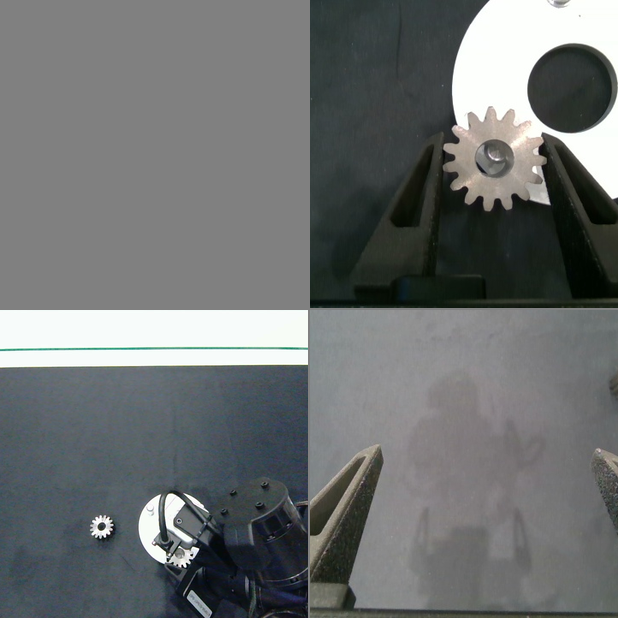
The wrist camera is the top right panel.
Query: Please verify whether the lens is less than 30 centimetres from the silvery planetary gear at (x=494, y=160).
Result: Yep
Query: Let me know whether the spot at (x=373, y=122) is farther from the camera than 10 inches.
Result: Nope
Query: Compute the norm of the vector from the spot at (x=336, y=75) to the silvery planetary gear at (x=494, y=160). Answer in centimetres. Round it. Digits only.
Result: 12
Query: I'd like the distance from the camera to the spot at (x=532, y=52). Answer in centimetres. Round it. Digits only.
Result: 16
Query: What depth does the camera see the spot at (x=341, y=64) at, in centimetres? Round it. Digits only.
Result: 18
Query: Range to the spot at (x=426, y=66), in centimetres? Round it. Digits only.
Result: 17
